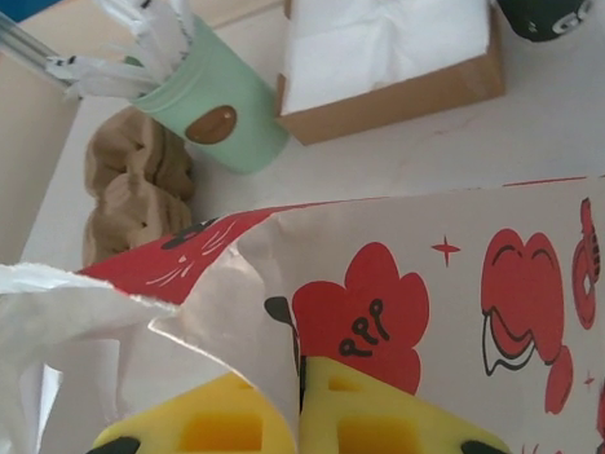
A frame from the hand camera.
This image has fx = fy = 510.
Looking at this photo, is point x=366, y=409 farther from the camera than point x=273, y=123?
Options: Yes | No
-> No
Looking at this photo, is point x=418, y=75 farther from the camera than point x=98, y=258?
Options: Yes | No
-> No
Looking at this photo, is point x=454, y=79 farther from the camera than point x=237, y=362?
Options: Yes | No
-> Yes
